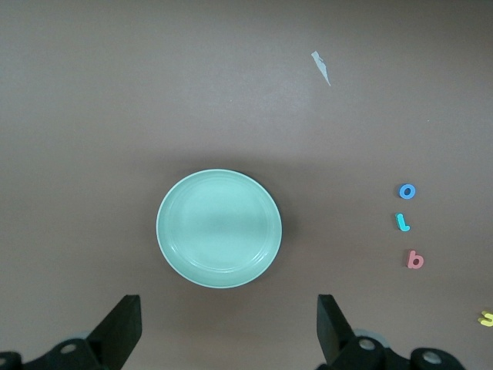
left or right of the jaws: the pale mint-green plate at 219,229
That's left.
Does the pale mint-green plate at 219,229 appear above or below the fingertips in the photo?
The pale mint-green plate at 219,229 appears above the fingertips in the photo.
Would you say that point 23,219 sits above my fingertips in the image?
Yes.
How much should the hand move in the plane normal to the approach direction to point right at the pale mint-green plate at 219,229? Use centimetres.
It's 3.8 cm left and 3.4 cm down.
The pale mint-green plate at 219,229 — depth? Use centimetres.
About 49.3 cm from the camera.
